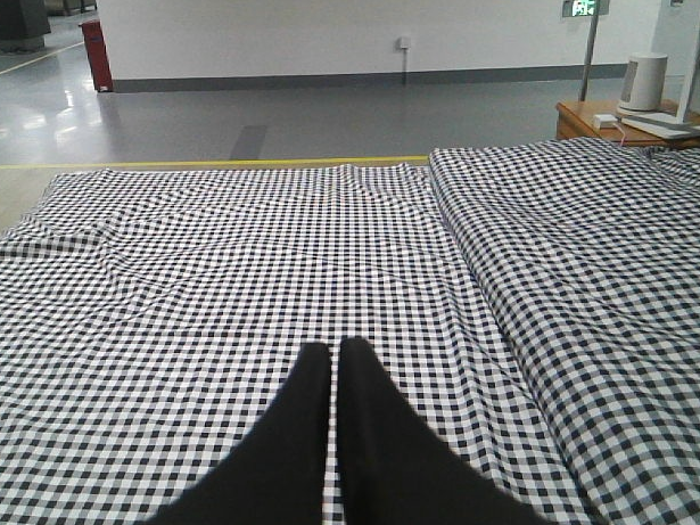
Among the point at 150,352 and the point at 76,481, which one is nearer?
the point at 76,481

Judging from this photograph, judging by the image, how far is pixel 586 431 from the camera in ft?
2.058

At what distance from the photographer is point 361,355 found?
0.107m

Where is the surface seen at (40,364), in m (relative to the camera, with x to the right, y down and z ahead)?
(-0.450, 0.149, 0.824)

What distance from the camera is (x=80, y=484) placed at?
636 millimetres

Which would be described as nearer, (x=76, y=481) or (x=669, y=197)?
(x=76, y=481)

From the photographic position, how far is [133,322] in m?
0.907

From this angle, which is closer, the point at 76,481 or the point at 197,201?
the point at 76,481

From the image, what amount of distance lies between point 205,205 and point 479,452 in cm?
88.6

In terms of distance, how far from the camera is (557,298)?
32.10 inches

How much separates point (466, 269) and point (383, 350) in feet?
0.899

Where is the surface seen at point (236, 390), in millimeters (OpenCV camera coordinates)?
(-153, 171, 764)

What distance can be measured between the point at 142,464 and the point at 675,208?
958mm

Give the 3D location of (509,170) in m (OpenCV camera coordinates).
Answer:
(0.362, -0.210, 1.290)

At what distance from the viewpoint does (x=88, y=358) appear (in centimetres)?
83.5

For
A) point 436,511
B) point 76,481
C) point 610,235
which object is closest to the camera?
point 436,511

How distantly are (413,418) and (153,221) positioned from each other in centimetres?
124.6

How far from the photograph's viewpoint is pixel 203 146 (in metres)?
3.264

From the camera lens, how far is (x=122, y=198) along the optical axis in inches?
53.17

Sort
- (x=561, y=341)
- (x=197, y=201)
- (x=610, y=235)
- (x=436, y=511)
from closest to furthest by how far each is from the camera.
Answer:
1. (x=436, y=511)
2. (x=561, y=341)
3. (x=610, y=235)
4. (x=197, y=201)

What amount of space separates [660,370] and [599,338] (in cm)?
8.0

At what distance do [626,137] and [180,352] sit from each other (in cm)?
143.4

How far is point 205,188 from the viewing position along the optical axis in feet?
4.625
